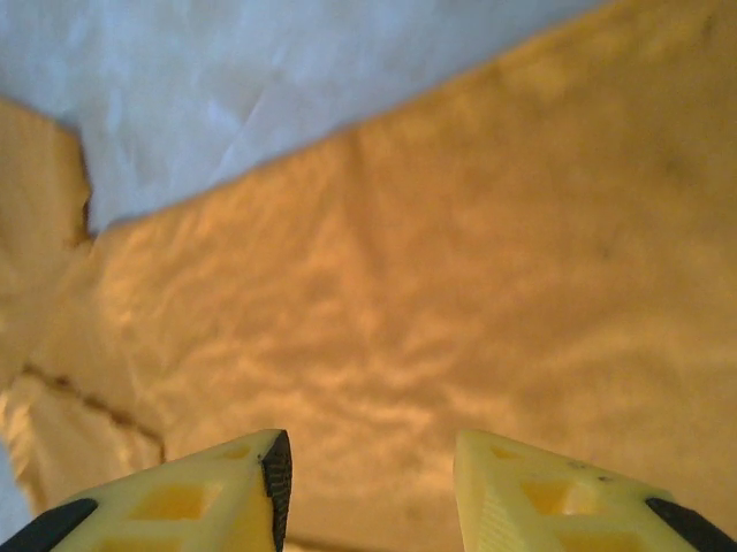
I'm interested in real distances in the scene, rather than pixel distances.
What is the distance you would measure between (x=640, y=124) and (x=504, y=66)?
0.151 ft

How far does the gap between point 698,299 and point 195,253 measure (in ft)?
0.73

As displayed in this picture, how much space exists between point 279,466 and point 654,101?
0.455ft

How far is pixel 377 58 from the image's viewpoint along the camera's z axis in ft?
0.56

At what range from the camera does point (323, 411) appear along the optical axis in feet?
0.71

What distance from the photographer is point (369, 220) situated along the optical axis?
184 millimetres

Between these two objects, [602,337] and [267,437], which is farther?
[602,337]

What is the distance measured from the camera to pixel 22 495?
1.457 feet

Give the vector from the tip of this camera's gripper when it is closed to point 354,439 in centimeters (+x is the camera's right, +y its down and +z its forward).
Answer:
(-0.7, 3.8, 11.6)

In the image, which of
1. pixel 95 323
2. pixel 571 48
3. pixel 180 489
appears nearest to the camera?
pixel 180 489

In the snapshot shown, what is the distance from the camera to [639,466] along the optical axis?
14.8 cm

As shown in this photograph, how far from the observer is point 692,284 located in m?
0.13

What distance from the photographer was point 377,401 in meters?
0.20

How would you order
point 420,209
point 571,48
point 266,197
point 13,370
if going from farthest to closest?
point 13,370 > point 266,197 > point 420,209 > point 571,48

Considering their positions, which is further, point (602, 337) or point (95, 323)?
point (95, 323)

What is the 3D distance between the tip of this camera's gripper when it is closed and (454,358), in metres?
0.09

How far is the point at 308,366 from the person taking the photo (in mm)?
215

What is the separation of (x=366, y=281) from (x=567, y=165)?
0.09 metres

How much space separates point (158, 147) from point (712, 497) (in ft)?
0.93

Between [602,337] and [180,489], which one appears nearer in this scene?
[180,489]

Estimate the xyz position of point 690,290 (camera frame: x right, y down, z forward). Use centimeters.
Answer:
(9.5, 0.3, 13.3)

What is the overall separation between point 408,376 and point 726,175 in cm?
12.5

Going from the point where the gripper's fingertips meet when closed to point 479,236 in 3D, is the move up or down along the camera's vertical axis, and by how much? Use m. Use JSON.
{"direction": "up", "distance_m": 0.051}

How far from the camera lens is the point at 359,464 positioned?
0.21 metres

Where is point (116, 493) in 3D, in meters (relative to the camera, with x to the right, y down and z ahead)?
(-0.037, 0.031, 0.065)

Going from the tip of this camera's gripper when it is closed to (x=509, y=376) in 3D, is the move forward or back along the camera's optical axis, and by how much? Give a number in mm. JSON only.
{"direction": "forward", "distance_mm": 72}

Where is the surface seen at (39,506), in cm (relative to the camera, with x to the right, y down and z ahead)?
(-30.7, 21.1, 41.8)
